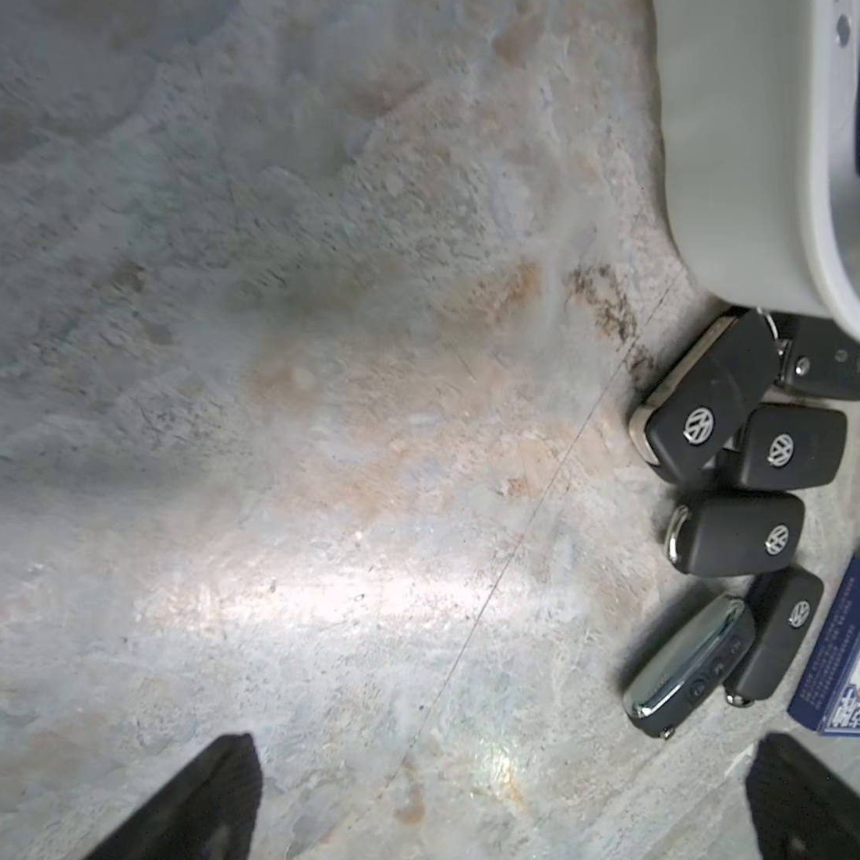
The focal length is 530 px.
A gripper closing on the small black chrome-rimmed car key @ [734, 535] needs an opening of about three centimetres.
From one end to the other, the glossy black car key @ [692, 415] is roughly seven centimetres.
To fit around the glossy black car key @ [692, 415], the fingers should spread three centimetres.
